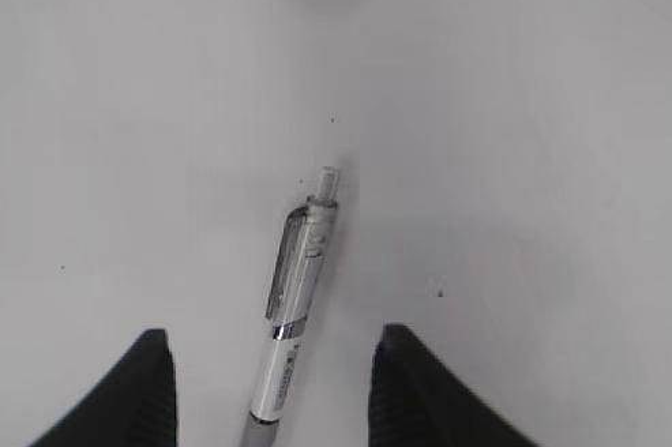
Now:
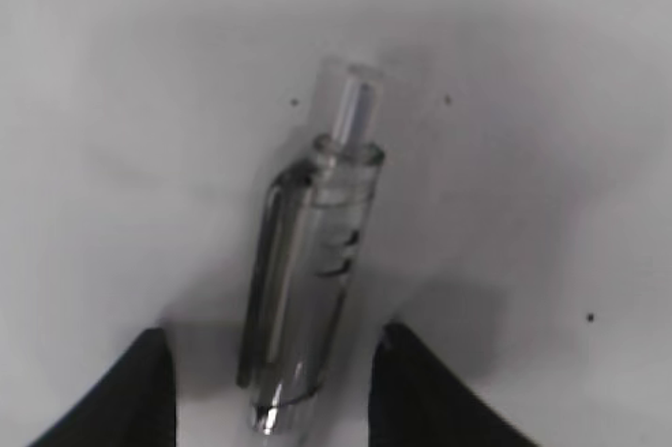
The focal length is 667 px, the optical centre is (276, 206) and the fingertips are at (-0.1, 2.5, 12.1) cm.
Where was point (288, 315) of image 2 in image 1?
[292, 276]
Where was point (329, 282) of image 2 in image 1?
[312, 260]
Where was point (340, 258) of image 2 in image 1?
[316, 248]
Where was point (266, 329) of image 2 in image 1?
[282, 283]
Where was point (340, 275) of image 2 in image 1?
[316, 257]
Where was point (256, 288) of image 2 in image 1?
[279, 264]
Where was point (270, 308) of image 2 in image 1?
[284, 274]
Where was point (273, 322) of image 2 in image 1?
[285, 281]
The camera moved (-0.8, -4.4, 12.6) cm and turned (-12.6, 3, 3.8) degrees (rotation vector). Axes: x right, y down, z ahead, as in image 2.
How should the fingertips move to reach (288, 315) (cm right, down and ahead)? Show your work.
Match in image 1: (292, 276)
Lens distortion: small
With the camera's turn undone = (292, 276) rotated by (12.6, -3, -3.8) degrees = (257, 129)
Parallax in y = 129 - 315 = -186 px
Pixels from centre = 129 - 206 = -77 px
Depth = (focal length * move down - pixels from centre * move ahead) / parallax = (667 * (-4.4) - (-77) * 12.6) / (-186) = (-2934.8 - (-970.2)) / (-186) = -1964.6 / (-186) = 10.6 cm
Right of the camera = (x - centre x) * depth / focal length = (288 - 276) * 10.6 / 667 = 0.2 cm
Down from the camera = (y - centre y) * depth / focal length = (315 - 206) * 10.6 / 667 = 1.7 cm
Offset = (right, down, depth) - fingertips = (0.2, 1.7, 10.6) - (-0.1, 2.5, 12.1) = (0.3, -0.8, -1.5) cm
If I closed now, would that point be between the fingertips? maybe
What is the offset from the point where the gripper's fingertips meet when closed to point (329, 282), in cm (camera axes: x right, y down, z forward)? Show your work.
Match in image 1: (312, 260)
Lens distortion: small
With the camera's turn undone = (312, 260) rotated by (12.6, -3, -3.8) degrees = (276, 111)
Parallax in y = 111 - 282 = -171 px
Pixels from centre = 111 - 206 = -95 px
Depth = (focal length * move down - pixels from centre * move ahead) / parallax = (667 * (-4.4) - (-95) * 12.6) / (-171) = (-2934.8 - (-1197)) / (-171) = -1737.8 / (-171) = 10.2 cm
Right of the camera = (x - centre x) * depth / focal length = (329 - 276) * 10.2 / 667 = 0.8 cm
Down from the camera = (y - centre y) * depth / focal length = (282 - 206) * 10.2 / 667 = 1.2 cm
Offset = (right, down, depth) - fingertips = (0.8, 1.2, 10.2) - (-0.1, 2.5, 12.1) = (0.9, -1.3, -1.9) cm
If I closed now, would that point be between the fingertips? no
